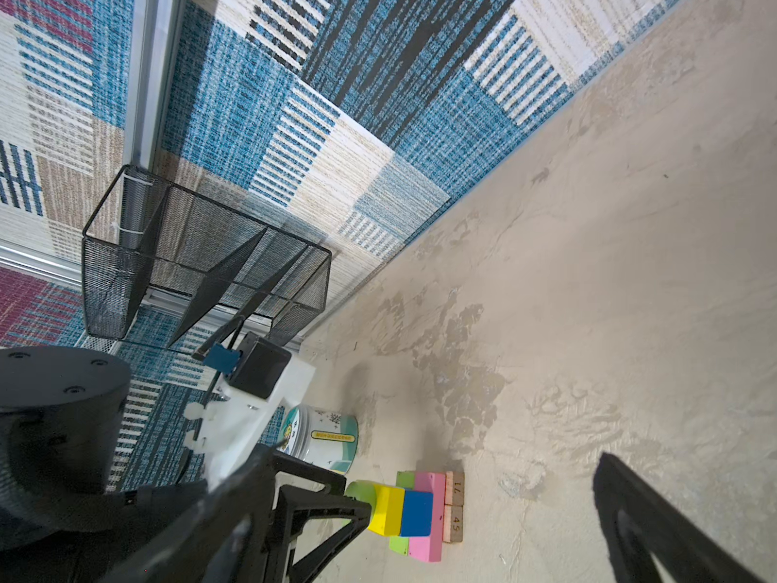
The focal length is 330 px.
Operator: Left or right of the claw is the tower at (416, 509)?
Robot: left
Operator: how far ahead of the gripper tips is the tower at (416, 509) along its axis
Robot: 10.2cm
